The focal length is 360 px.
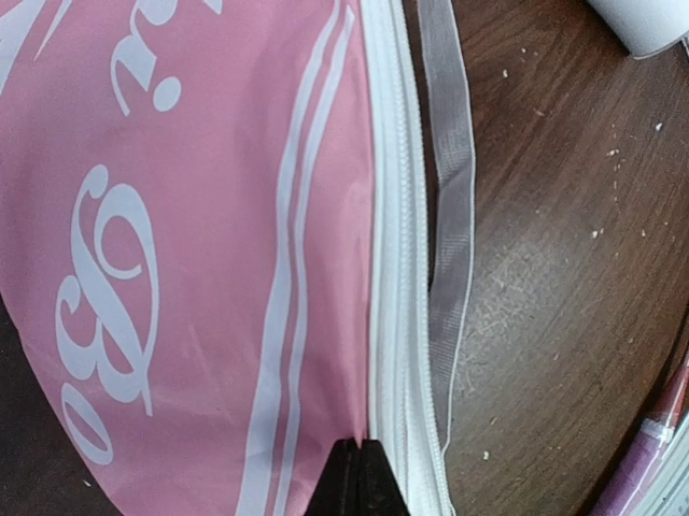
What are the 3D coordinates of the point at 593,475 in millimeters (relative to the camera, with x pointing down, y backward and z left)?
(127, -164, -147)

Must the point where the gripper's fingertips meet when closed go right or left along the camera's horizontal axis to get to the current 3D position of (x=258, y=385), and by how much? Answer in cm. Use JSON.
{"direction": "left", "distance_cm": 3.5}

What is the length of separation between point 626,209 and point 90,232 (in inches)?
9.95

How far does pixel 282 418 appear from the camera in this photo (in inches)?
4.82

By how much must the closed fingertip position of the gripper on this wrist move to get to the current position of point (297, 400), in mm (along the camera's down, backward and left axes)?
(-6, -29, 21)

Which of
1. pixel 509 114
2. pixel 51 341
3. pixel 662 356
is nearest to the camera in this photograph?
pixel 51 341

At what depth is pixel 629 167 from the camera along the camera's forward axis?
0.16 metres

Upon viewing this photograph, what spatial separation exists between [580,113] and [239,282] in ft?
0.60

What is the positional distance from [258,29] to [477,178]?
0.11 metres

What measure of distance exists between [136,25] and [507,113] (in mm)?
169

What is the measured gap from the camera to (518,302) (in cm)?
14.8

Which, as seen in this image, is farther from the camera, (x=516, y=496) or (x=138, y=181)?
(x=516, y=496)

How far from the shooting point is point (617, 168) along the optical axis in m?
0.16

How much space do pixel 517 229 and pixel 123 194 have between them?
0.16 m

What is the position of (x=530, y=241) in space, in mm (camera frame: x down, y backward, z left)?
(-12, -148, -79)

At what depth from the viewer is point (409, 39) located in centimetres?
13.5

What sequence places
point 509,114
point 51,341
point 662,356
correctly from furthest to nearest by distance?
point 662,356 → point 509,114 → point 51,341

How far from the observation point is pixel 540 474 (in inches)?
6.16

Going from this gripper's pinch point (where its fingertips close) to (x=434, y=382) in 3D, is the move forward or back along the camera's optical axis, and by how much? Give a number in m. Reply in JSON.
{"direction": "forward", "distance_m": 0.051}

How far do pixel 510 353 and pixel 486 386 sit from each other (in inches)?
0.73

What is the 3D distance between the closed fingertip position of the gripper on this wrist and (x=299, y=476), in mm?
42

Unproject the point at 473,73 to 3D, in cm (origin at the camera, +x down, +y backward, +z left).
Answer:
(-8.8, -14.1, -5.4)

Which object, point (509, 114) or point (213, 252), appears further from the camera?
point (509, 114)

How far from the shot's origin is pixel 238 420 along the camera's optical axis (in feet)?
0.40

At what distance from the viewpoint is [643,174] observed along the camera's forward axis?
6.30 inches

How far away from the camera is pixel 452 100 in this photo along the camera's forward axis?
0.459 feet
